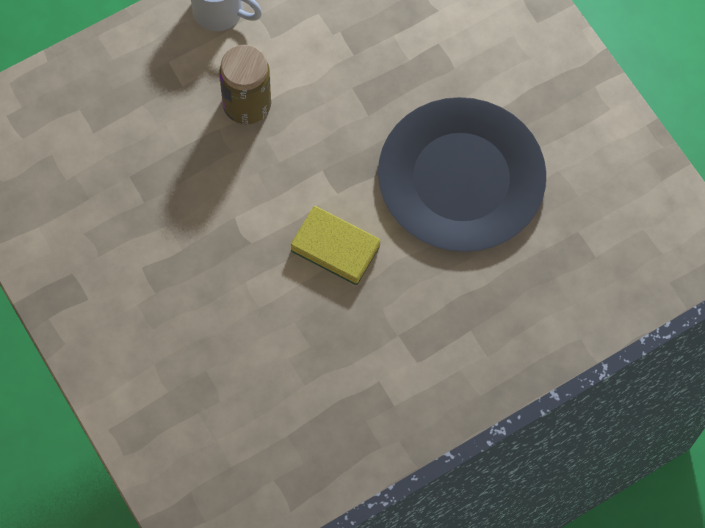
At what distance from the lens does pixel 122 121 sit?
2554 millimetres

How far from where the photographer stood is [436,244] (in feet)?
8.135

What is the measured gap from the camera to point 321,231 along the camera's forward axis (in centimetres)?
247.4

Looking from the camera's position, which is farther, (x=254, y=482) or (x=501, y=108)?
(x=501, y=108)

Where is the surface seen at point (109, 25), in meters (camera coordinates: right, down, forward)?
(-0.345, -0.340, 2.607)

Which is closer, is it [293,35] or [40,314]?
[40,314]

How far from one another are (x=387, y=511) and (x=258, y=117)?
25.57 inches

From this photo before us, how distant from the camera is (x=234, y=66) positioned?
245.4cm

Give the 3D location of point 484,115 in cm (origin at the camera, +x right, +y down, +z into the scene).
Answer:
(18.4, -20.7, 255.4)

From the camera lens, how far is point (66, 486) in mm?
3157

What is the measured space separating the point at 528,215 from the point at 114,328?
580mm

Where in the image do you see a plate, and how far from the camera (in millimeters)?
(462,174), 2530 millimeters

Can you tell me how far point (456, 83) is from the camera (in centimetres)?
258.5

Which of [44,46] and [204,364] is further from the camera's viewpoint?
[44,46]

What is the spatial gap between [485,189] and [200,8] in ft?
1.547

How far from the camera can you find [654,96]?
344.9 centimetres

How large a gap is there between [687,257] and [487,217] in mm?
278

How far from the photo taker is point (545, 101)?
8.456ft

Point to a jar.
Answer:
(245, 84)
